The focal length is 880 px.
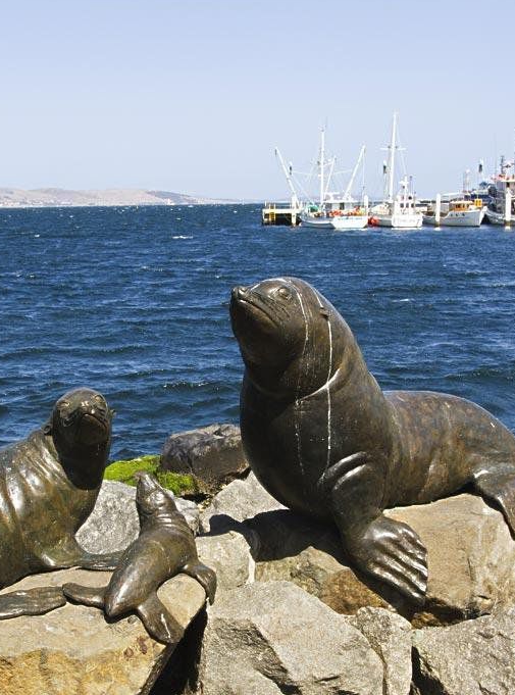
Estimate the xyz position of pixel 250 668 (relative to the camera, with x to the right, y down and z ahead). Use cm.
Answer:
(-4, 163, 439)

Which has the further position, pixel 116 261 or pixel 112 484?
pixel 116 261

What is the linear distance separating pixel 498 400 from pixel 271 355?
554 inches

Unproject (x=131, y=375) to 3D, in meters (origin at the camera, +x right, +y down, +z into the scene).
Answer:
(-3.02, 0.66, 20.85)

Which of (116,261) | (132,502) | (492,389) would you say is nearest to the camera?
(132,502)

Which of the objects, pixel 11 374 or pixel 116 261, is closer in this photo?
pixel 11 374

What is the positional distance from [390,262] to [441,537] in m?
46.0

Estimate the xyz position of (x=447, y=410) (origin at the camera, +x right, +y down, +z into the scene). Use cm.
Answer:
(126, 42, 587)

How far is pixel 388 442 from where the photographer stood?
17.3ft

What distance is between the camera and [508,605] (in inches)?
211

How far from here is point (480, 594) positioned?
17.2ft

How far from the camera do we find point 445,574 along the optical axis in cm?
522

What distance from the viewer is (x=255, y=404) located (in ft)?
16.7

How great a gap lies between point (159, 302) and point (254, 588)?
97.1ft

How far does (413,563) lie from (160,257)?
5372 centimetres

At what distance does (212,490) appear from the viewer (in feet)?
31.6

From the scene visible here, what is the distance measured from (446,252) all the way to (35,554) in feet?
181

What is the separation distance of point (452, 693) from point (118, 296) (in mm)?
32291

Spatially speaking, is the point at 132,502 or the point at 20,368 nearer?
the point at 132,502

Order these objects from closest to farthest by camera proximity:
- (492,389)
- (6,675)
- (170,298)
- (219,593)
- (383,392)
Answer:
(6,675) < (219,593) < (383,392) < (492,389) < (170,298)

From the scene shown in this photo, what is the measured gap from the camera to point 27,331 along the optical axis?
27.1 metres

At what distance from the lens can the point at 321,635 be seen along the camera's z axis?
14.7 feet

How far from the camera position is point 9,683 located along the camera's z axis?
379 cm
